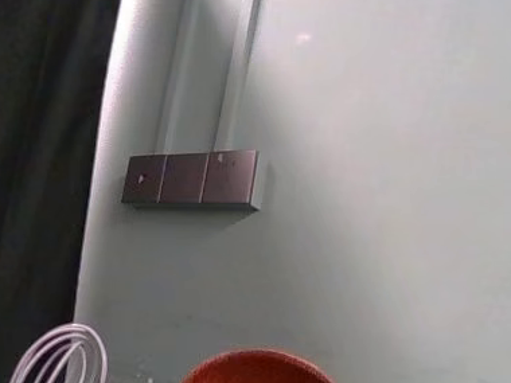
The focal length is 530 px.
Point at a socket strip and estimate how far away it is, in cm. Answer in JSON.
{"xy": [194, 179], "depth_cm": 86.1}
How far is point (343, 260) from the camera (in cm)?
73.9
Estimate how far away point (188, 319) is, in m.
0.852
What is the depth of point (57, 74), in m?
0.945
